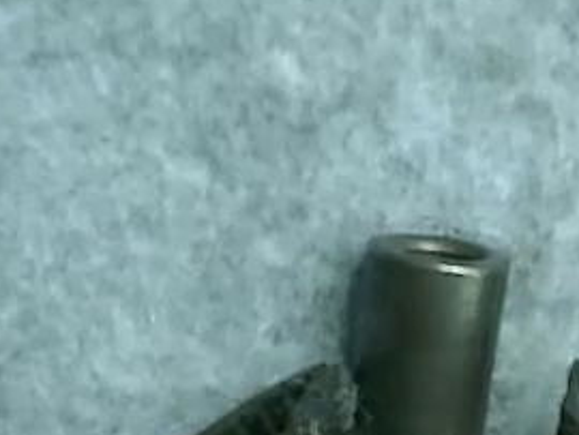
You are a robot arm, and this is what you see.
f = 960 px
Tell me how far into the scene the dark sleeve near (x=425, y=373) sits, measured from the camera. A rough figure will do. About 11 cm
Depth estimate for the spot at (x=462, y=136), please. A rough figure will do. About 12 cm
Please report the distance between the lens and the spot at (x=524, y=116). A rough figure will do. About 12 cm
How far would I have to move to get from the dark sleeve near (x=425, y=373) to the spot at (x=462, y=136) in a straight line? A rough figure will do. About 3 cm
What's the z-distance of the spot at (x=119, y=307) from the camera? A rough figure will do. About 13 cm
